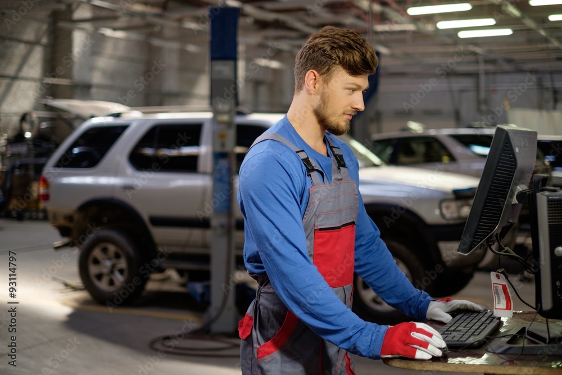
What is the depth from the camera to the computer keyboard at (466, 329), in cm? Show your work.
Opposite edges: (439, 331), (500, 325)
Real size across the view ≈ 18.8 cm
Apparent size = sqrt((500 - 439)^2 + (331 - 325)^2) = 61 px
Focal length ≈ 580 px
Distance = focal length * real size / apparent size = 580 * 18.8 / 61 = 178.8 cm
